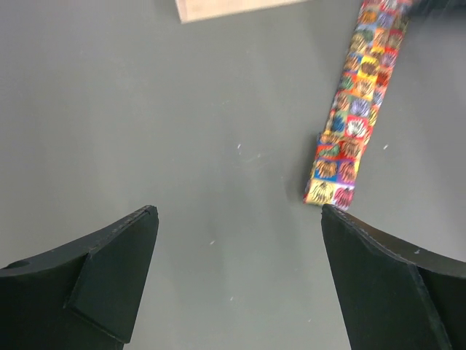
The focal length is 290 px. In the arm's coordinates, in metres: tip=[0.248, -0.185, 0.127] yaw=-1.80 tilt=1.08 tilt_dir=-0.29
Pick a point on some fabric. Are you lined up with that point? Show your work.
Fabric: pixel (382, 21)
Where the gripper would land if it went straight down: (226, 221)
Gap right in the image: about 0.162 m
Gap up in the image: about 0.206 m
Image right, in the arm's axes = (cos(yaw), sin(yaw)) = (cos(-1.80), sin(-1.80)) = (-0.227, -0.974)
Image up, in the arm's axes = (-sin(yaw), cos(yaw)) = (0.974, -0.227)
Move = gap right * image right + gap up * image up = 0.162 * (-0.227, -0.974) + 0.206 * (0.974, -0.227) = (0.164, -0.205) m
New position = tip + move = (0.248, -0.185) + (0.164, -0.205) = (0.412, -0.390) m
Distance to move = sqrt(0.164^2 + (-0.205)^2) = 0.263 m
Lined up (within 0.02 m)? 0.263 >= 0.02, so no
